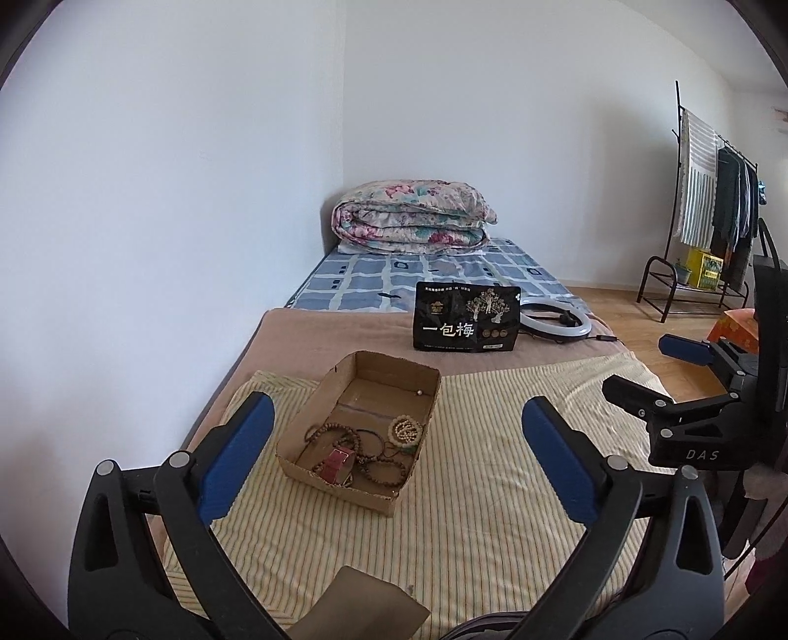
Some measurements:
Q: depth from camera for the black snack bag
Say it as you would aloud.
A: Sixty-four centimetres
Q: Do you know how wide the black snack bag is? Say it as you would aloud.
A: Fifteen centimetres
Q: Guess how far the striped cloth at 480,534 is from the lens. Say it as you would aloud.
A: Twenty-nine centimetres
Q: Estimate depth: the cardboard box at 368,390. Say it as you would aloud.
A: Fifty-three centimetres
